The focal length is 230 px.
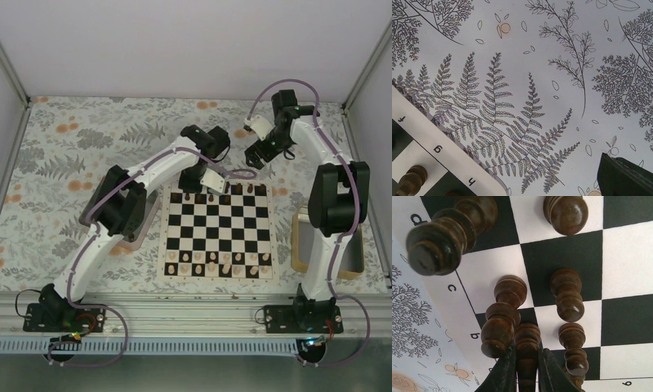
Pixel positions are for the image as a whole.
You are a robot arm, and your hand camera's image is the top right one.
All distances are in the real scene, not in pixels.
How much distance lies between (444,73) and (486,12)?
0.06m

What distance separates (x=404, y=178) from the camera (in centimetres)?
15.7

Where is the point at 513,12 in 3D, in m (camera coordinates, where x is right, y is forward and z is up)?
(-0.007, 0.171, 0.065)

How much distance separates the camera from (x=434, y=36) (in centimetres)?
16.6

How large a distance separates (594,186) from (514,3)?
159 mm

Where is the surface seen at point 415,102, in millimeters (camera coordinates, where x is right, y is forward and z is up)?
(-84, 170, -3)

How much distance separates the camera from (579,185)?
0.20 metres

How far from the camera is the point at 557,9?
0.17m

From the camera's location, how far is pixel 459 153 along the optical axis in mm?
179

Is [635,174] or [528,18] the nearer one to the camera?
[635,174]

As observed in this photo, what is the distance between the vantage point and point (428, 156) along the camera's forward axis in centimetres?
17.6

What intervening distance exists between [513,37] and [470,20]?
0.115 ft

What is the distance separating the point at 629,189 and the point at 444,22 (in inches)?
6.03

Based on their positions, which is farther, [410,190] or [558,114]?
[558,114]

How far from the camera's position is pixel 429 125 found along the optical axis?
0.17 metres

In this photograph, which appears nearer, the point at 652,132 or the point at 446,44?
the point at 446,44

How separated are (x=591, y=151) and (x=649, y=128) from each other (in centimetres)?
5.0

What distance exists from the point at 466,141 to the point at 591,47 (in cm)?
12.1

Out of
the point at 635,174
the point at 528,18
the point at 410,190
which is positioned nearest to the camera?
the point at 635,174

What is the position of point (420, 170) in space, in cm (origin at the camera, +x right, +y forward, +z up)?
(-8.1, 17.2, -5.7)

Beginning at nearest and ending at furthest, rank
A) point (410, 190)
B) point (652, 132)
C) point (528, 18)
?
point (410, 190) < point (528, 18) < point (652, 132)

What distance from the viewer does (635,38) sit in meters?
0.19

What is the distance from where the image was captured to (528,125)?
184 millimetres
